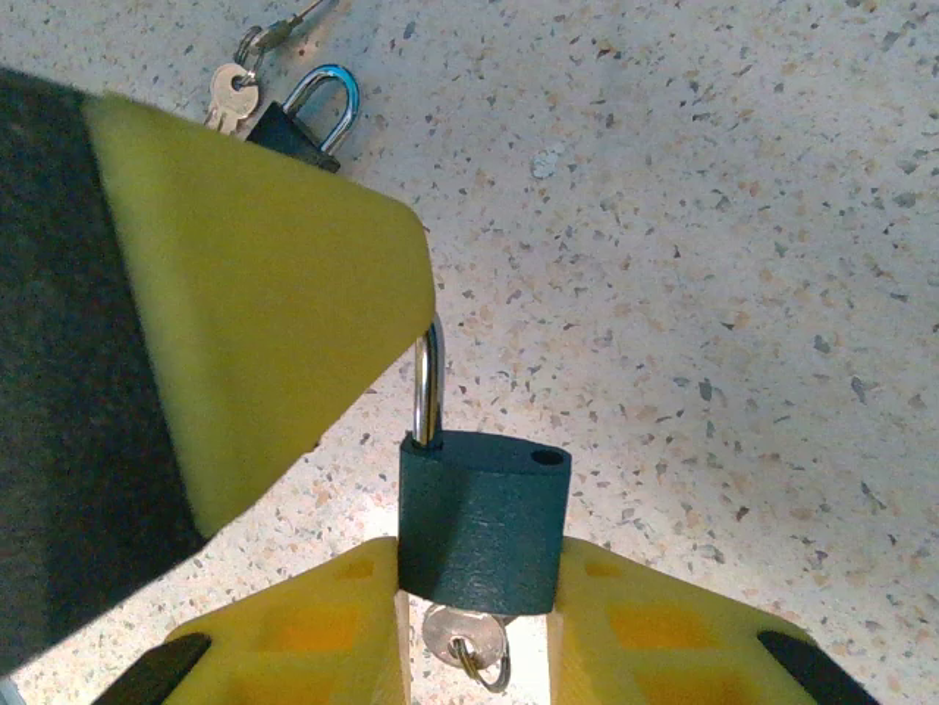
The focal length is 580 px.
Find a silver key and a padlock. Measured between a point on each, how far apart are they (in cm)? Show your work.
Silver key: at (232, 103), depth ≈ 19.6 cm
Padlock: at (484, 495), depth ≈ 7.8 cm
Gap across the image ≈ 13.5 cm
Depth gap = 19.6 - 7.8 = 11.8 cm
Distance = sqrt(gap across the image^2 + depth gap^2) = sqrt(13.5^2 + 11.8^2) = 17.9 cm
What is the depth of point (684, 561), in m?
0.14
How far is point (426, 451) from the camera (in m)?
0.08
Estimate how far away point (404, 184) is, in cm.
17.3
